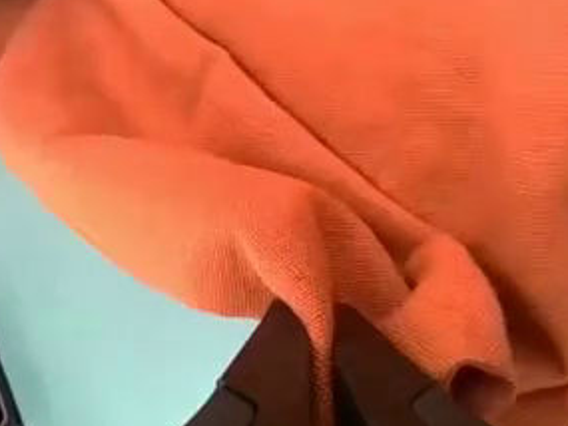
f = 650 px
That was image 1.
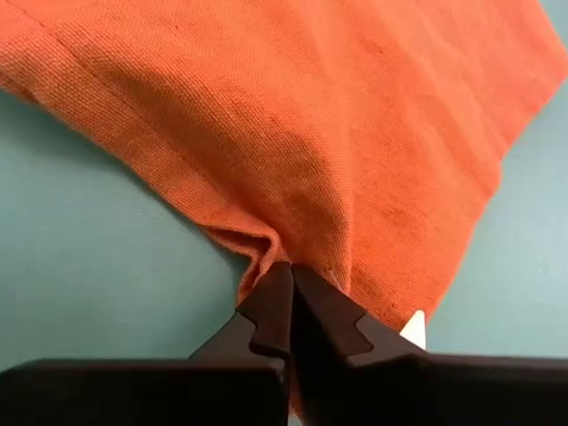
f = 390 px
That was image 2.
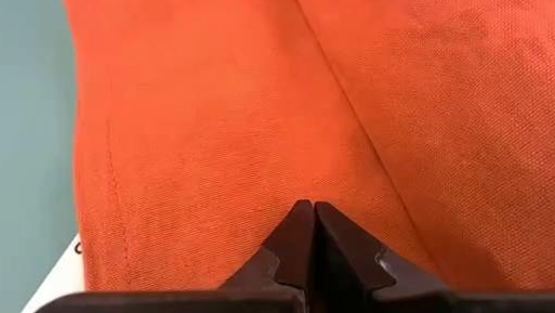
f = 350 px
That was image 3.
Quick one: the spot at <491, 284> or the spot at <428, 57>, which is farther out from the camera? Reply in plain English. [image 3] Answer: In terms of distance to the camera, between the spot at <428, 57> and the spot at <491, 284> the larger belongs to the spot at <428, 57>.
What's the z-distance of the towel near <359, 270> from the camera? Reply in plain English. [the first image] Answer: Relative to the camera, the towel near <359, 270> sits at a depth of 5 in.
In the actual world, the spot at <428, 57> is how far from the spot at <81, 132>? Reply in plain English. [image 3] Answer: The actual distance between the spot at <428, 57> and the spot at <81, 132> is close to 5 in.
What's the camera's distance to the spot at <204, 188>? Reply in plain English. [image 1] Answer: The photo places the spot at <204, 188> at a depth of 5 in.
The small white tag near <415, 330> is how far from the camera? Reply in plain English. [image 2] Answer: Judging by eye, the small white tag near <415, 330> is 5 in from the camera.
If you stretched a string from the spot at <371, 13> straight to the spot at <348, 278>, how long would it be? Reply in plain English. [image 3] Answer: The spot at <348, 278> lies at a distance from the spot at <371, 13> of about 4 in.
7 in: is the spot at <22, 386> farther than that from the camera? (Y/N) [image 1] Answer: Y
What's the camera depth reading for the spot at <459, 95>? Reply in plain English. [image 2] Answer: The distance from the camera to the spot at <459, 95> is 6 in.
